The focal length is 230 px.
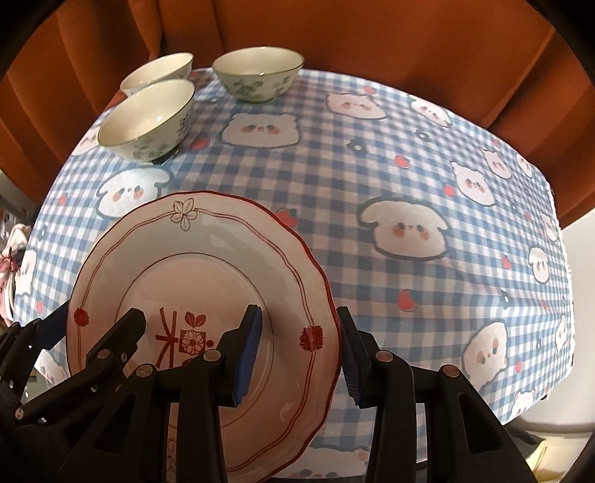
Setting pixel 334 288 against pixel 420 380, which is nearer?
pixel 420 380

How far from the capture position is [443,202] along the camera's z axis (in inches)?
9.87

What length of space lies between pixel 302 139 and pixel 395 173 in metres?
0.124

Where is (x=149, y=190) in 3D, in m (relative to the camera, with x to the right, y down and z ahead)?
(-0.168, -0.074, 0.217)

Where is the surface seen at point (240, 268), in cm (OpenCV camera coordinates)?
(-3.3, 0.8, 13.3)

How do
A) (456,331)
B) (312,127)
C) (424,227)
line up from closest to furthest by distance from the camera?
1. (456,331)
2. (424,227)
3. (312,127)

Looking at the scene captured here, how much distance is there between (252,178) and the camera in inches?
9.16

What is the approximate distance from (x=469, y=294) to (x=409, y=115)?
317 millimetres

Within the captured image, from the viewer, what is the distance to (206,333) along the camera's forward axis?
0.404 ft

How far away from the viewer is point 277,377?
106 mm

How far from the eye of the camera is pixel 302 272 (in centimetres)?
11.4

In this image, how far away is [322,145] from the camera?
0.855 ft

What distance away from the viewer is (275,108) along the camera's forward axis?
0.282 metres

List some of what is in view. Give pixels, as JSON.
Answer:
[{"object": "orange curtain", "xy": [372, 44]}]

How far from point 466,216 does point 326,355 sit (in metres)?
0.286

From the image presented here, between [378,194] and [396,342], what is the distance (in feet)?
0.520

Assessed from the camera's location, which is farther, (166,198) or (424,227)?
(424,227)

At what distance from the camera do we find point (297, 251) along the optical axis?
0.117m
